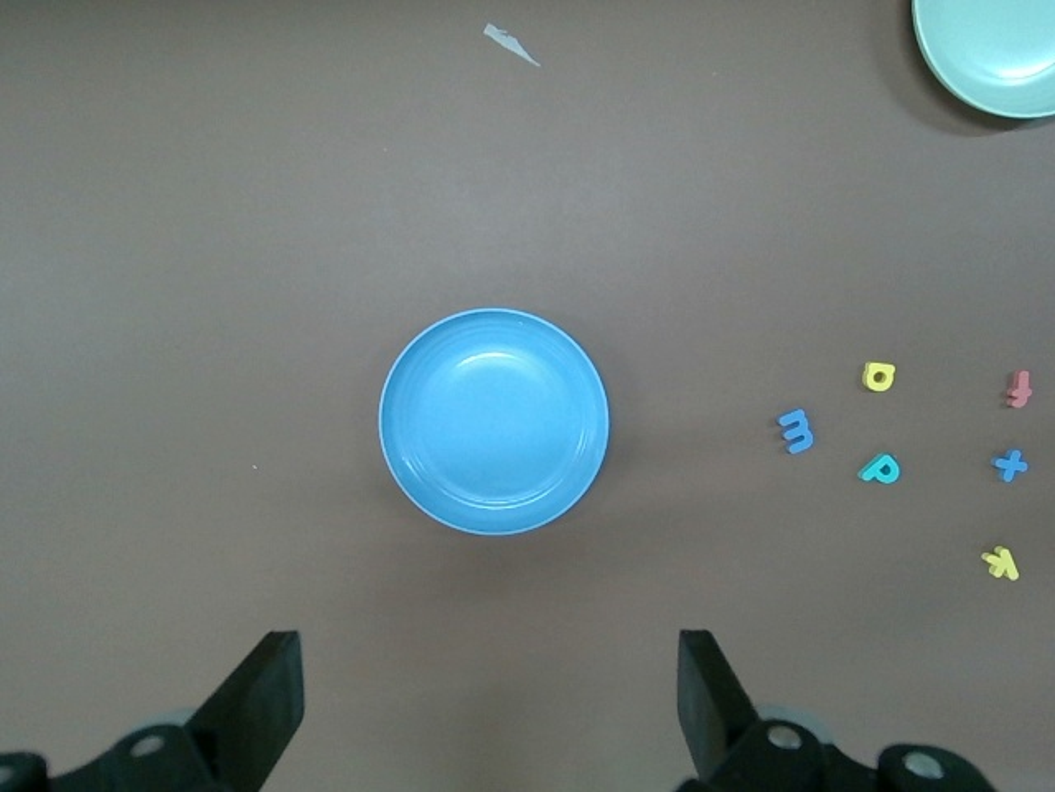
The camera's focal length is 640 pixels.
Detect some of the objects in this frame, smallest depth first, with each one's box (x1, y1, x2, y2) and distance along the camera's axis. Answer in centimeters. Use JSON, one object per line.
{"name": "blue plate", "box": [379, 309, 608, 535], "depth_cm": 56.6}
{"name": "yellow letter", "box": [862, 361, 895, 393], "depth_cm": 56.9}
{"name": "blue letter", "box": [776, 409, 814, 454], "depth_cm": 57.2}
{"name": "blue plus sign", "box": [992, 449, 1029, 483], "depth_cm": 57.5}
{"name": "blue letter", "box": [859, 454, 900, 485], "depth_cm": 57.8}

